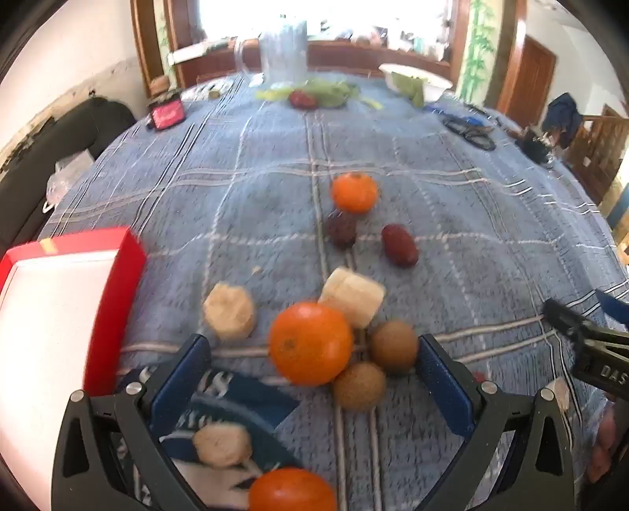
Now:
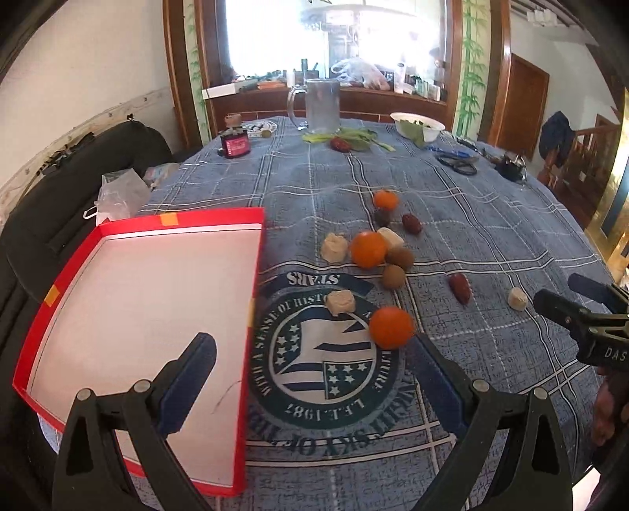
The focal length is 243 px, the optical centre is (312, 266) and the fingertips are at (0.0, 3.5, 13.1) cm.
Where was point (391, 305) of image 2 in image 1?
[323, 454]
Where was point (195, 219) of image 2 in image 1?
[68, 244]
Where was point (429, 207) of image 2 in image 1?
[434, 204]
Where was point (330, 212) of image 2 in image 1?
[245, 220]
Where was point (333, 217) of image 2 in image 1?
[251, 231]
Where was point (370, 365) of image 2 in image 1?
out of view
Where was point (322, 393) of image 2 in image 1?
out of view
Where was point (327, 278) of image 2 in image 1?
[210, 380]
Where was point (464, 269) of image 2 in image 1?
[487, 348]
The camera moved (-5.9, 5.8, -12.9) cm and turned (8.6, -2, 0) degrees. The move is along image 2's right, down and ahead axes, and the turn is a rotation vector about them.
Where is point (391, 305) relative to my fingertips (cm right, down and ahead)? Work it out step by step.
In image 1: (323, 454)
Lens distortion: too large to triangulate
Depth ≈ 19.6 cm
Right of the camera ≈ 6.7 cm
Down from the camera ≈ 3.3 cm
From the fingertips = (right, down, depth) − fingertips = (6.7, 3.3, 19.6) − (0.0, 3.5, 13.1) = (6.7, -0.2, 6.5) cm
Between the fingers? no
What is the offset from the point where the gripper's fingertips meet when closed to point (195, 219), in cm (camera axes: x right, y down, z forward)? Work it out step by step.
In image 1: (68, 244)
Lens distortion: too large to triangulate
Depth ≈ 25.8 cm
Right of the camera ≈ -13.8 cm
Down from the camera ≈ -5.5 cm
From the fingertips = (right, down, depth) − fingertips = (-13.8, -5.5, 25.8) − (0.0, 3.5, 13.1) = (-13.8, -9.0, 12.7) cm
Between the fingers? no
